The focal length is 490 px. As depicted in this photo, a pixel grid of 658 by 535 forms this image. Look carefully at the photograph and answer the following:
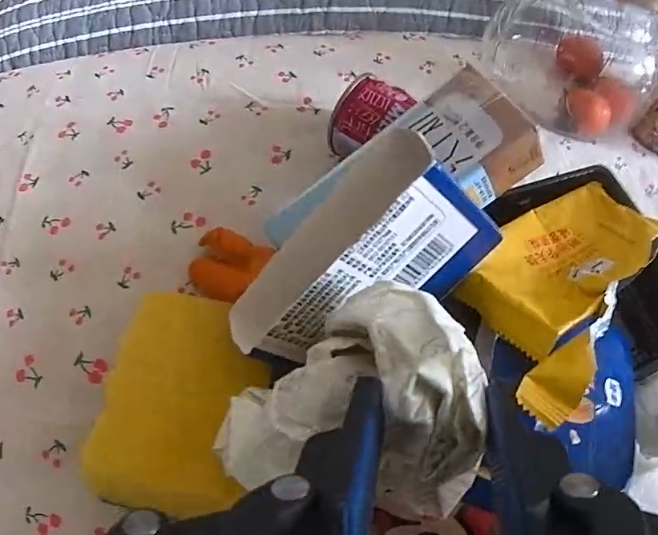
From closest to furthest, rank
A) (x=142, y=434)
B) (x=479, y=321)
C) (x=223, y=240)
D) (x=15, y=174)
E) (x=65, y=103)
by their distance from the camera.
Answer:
(x=142, y=434) → (x=479, y=321) → (x=223, y=240) → (x=15, y=174) → (x=65, y=103)

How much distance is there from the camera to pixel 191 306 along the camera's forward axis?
0.19 m

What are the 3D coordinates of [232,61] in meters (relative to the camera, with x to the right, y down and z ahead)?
(-0.069, -0.136, 0.307)

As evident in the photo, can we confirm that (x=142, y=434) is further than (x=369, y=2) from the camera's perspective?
No

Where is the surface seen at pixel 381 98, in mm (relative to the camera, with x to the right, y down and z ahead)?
(24, -87, 242)

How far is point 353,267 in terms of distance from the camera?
0.15 metres

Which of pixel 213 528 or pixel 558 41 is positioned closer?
pixel 213 528

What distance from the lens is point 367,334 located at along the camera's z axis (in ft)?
0.41

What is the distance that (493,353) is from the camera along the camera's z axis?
6.43 inches

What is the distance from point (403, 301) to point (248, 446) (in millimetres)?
59

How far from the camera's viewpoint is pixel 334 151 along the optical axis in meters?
0.27

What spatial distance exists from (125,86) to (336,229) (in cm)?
22.3

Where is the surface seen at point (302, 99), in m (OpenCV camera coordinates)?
(-0.019, -0.105, 0.299)

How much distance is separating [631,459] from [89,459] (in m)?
0.20

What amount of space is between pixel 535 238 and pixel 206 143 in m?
0.19

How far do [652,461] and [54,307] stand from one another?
29.5cm

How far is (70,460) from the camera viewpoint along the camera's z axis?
0.602ft

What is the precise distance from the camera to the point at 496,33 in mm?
254

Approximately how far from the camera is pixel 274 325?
6.24 inches

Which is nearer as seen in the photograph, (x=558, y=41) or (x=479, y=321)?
(x=479, y=321)

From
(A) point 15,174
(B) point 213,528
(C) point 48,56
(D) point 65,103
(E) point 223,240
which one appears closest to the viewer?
(B) point 213,528

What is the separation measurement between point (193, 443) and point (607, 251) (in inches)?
7.28

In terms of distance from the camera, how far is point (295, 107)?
296 mm
